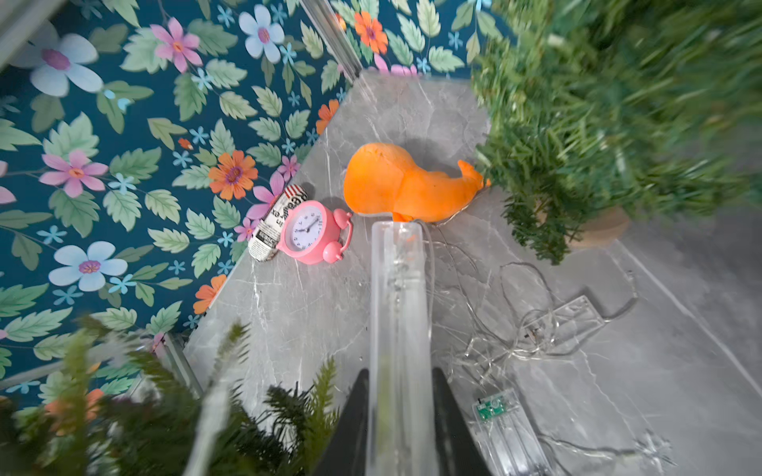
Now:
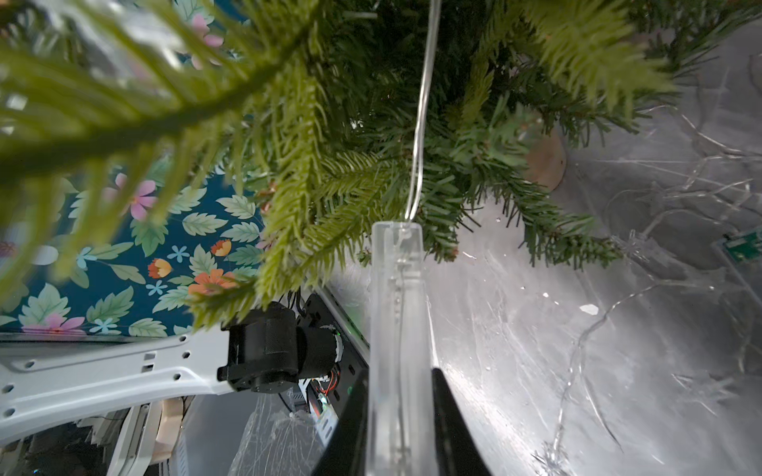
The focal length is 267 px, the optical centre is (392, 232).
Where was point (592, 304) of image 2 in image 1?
hidden
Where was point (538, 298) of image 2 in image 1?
hidden
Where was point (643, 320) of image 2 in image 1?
hidden
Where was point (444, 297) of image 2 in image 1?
hidden
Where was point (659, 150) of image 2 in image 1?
[455, 322]
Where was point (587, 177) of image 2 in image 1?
hidden
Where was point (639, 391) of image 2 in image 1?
out of view
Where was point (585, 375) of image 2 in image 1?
out of view
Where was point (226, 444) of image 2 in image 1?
out of view
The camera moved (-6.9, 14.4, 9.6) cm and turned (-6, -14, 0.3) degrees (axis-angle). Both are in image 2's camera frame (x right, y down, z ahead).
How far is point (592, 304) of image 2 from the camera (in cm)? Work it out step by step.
Same point in image 1: hidden, so can't triangulate
Depth: about 23.7 cm
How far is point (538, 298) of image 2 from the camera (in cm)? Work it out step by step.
Same point in image 1: hidden, so can't triangulate
Depth: about 26.4 cm
